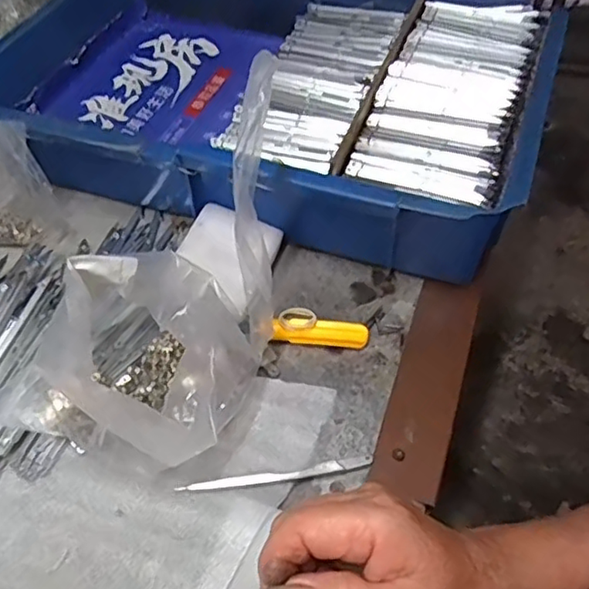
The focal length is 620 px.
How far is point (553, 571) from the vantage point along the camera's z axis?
0.893 feet

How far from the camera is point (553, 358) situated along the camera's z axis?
112.8 centimetres

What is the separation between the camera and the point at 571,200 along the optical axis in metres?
1.344

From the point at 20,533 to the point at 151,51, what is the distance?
0.467m

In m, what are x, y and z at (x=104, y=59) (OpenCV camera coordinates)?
(-0.181, -0.224, 0.586)

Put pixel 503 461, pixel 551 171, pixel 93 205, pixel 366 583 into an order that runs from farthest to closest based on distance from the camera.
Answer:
pixel 551 171 → pixel 503 461 → pixel 93 205 → pixel 366 583

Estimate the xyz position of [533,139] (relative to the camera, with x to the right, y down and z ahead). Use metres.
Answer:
(0.152, -0.099, 0.404)

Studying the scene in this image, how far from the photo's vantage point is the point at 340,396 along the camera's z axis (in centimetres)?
37.6

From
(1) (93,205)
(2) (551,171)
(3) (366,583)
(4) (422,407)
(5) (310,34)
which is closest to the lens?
(3) (366,583)

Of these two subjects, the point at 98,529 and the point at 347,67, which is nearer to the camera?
the point at 98,529

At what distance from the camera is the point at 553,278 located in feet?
4.035

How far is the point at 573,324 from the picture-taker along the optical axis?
116.8 cm

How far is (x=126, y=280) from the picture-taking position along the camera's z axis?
33.6 centimetres

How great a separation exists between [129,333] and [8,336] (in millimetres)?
73

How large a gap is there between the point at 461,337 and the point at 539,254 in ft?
3.109

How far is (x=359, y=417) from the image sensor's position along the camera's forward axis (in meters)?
0.367

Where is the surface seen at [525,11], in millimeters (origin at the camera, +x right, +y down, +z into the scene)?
(186, -228, 510)

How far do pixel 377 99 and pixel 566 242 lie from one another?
967 mm

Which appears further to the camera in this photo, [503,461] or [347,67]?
[503,461]

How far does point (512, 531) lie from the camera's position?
0.287 meters

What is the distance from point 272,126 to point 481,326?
2.734ft

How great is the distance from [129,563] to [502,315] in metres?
1.021

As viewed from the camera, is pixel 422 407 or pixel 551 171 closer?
pixel 422 407
